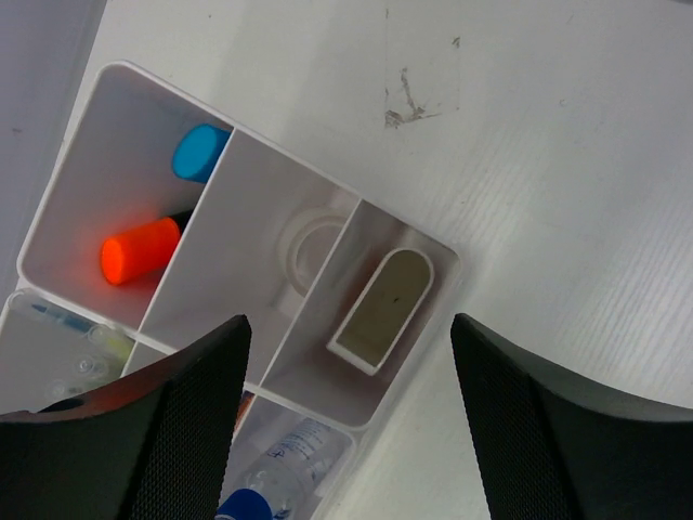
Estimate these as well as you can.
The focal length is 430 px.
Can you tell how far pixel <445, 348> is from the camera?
9.9 inches.
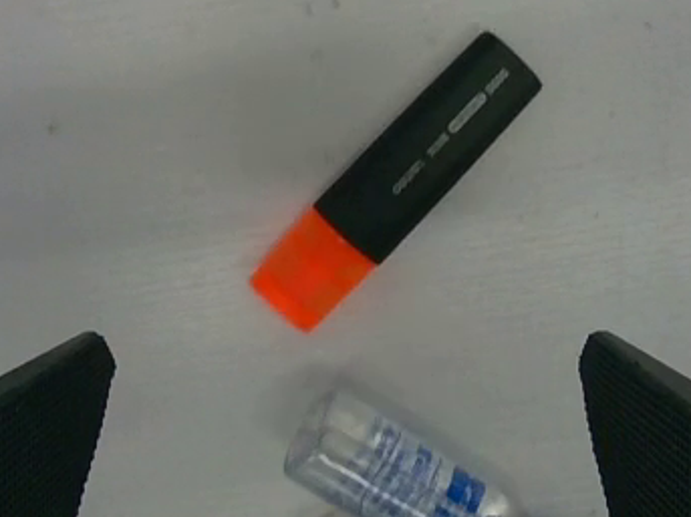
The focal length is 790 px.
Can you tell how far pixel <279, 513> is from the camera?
11.0 inches.
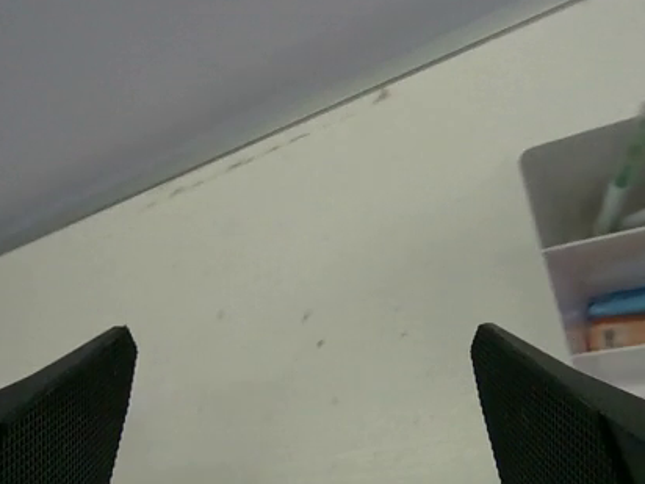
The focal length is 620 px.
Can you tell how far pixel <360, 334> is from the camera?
19.0 inches.
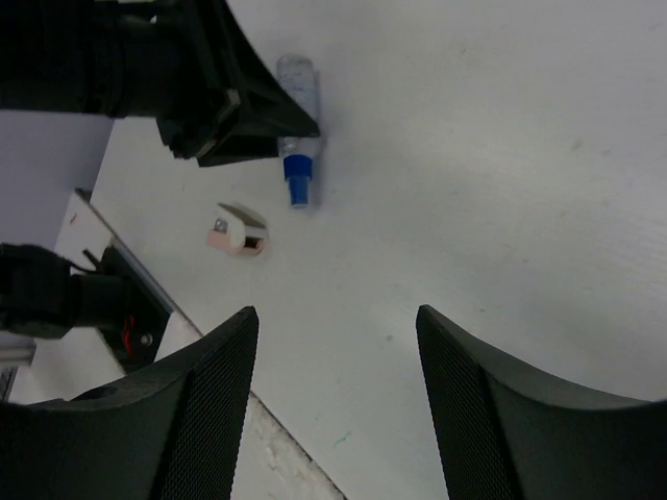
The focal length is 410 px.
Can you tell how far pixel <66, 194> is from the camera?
26.4 inches.
